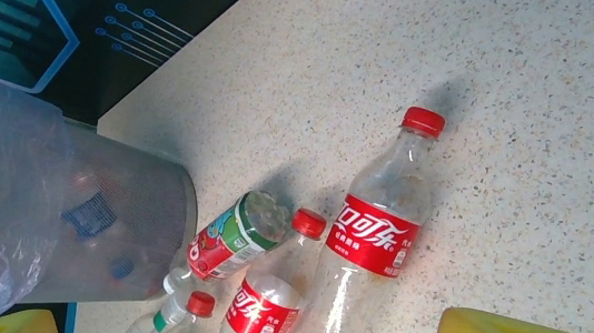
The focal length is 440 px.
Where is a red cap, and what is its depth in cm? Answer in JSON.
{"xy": [422, 120], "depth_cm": 32.9}
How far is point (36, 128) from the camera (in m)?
0.466
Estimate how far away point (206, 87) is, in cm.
66.3
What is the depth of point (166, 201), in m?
0.569
